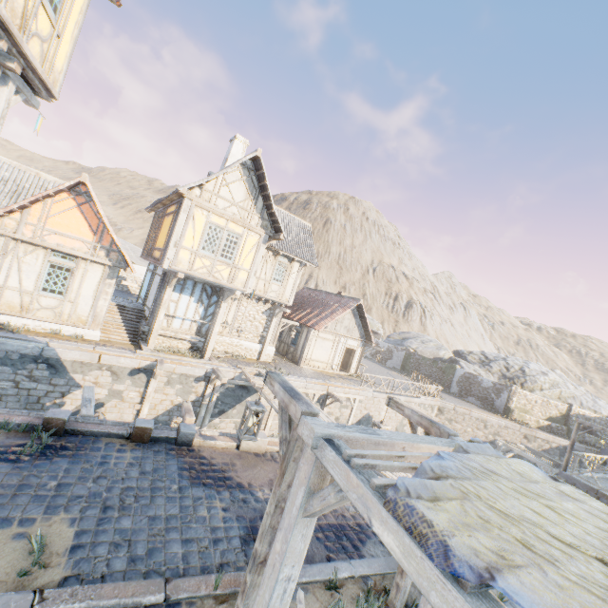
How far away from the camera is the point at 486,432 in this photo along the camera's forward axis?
26.5m

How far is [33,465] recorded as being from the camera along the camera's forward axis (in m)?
5.43

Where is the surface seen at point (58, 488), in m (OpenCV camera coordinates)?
(-4.14, 3.11, 5.12)

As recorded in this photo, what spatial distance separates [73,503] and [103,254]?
10.7 metres

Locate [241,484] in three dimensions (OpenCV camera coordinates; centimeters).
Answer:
(-139, 402, 679)

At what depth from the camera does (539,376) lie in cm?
3697

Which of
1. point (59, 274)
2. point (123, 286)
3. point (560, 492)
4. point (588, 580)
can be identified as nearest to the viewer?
point (588, 580)

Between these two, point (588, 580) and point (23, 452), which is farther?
point (23, 452)

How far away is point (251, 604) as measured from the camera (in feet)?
12.2

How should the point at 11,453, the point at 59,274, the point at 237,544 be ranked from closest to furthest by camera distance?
the point at 237,544 < the point at 11,453 < the point at 59,274

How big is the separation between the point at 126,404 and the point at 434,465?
43.7 feet

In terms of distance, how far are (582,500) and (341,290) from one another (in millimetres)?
68901

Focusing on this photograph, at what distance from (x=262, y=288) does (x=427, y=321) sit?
59.6 metres

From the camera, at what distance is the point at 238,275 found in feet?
47.5

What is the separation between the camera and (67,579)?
3.83 meters

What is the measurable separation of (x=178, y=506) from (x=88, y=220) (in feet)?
38.5

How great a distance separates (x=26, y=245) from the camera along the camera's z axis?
38.1 ft

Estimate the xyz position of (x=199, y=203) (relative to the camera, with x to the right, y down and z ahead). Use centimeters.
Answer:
(-442, -426, 1292)

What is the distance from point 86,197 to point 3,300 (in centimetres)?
500

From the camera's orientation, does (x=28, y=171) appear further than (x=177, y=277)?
Yes

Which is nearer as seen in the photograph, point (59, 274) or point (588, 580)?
point (588, 580)

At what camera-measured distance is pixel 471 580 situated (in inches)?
64.4

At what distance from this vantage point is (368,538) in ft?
20.9
